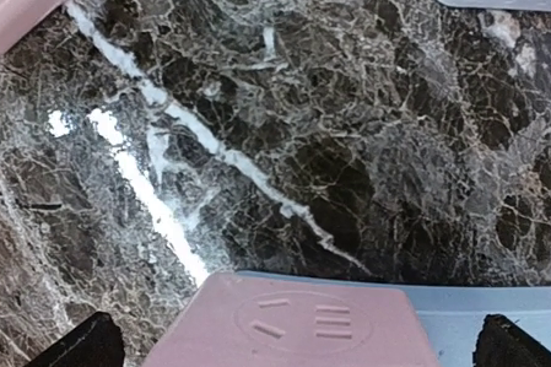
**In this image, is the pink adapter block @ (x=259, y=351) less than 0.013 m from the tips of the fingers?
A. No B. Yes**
A

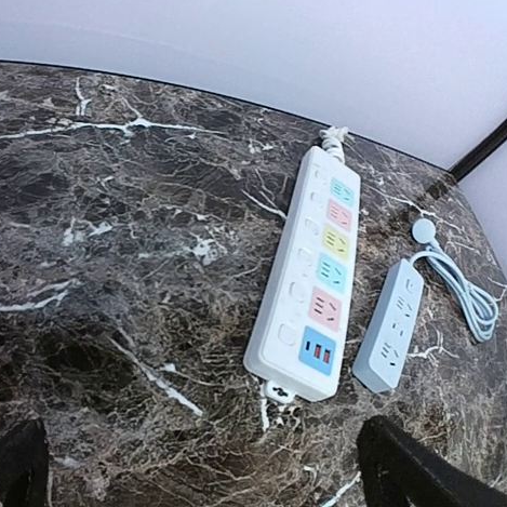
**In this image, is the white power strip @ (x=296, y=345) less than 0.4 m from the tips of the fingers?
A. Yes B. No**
A

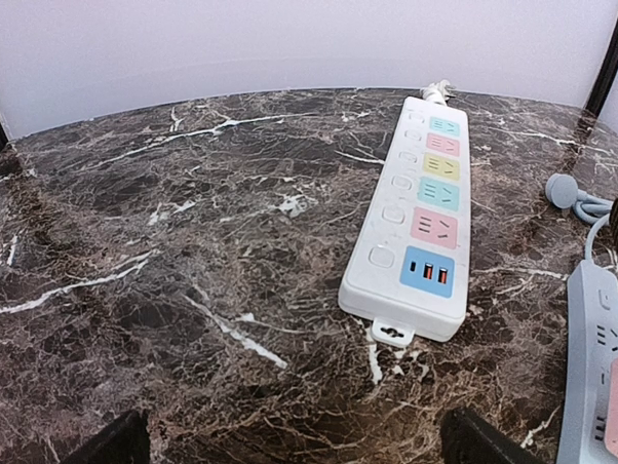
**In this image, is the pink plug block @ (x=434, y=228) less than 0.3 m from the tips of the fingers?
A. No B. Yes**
B

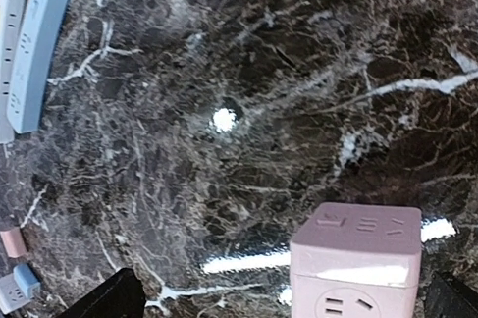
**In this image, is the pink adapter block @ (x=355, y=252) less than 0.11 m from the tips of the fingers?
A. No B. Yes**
B

